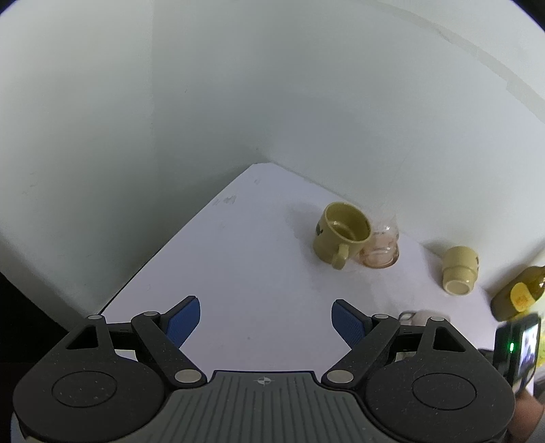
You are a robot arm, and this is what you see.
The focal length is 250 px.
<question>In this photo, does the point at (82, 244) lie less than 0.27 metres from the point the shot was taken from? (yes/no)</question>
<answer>No</answer>
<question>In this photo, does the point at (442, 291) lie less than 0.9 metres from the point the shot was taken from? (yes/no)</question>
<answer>Yes</answer>
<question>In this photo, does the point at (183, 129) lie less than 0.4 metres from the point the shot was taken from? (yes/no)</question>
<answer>No</answer>
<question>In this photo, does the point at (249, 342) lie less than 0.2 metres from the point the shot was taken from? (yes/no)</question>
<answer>No</answer>
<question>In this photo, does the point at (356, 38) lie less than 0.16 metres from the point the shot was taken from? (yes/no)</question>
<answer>No</answer>
